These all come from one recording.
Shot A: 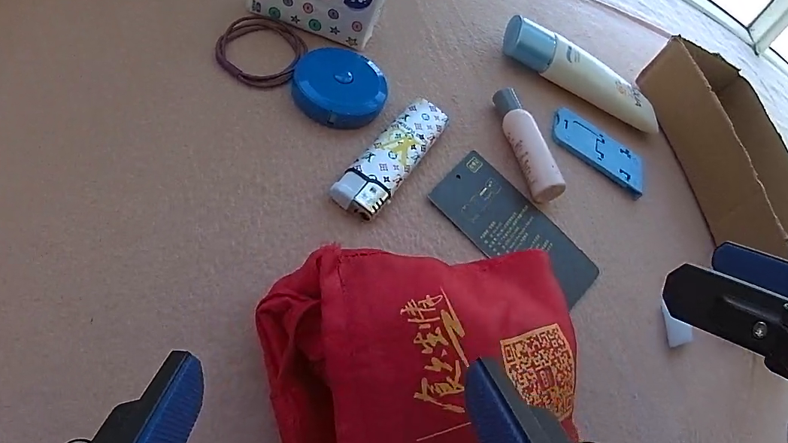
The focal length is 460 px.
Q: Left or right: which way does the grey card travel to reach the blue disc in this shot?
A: Left.
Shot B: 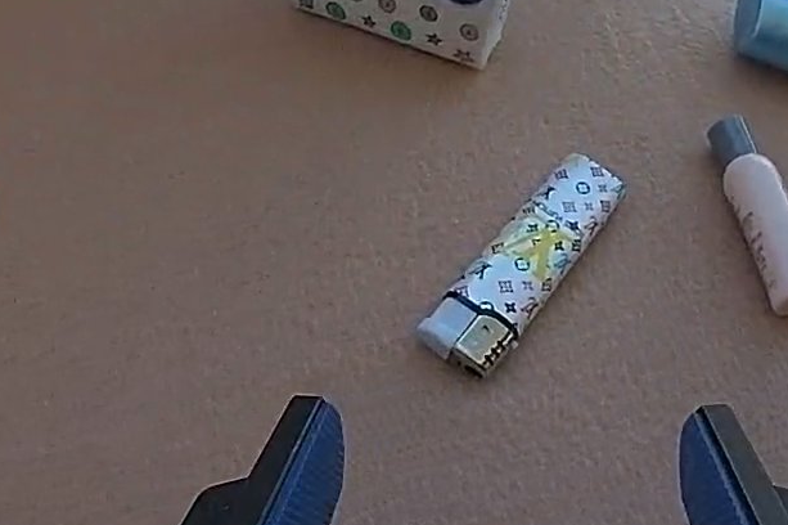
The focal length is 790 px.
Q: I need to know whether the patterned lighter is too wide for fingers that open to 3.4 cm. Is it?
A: No.
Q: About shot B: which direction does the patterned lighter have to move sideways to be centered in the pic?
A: Left.
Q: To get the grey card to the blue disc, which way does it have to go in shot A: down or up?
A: Up.
